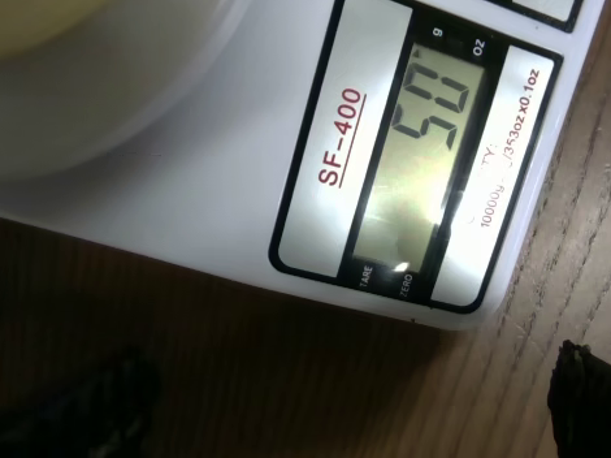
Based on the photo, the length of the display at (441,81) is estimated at 2.0 inches.
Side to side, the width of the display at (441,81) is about 0.7 inches.
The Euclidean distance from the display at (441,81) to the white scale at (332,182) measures 1.4 inches.
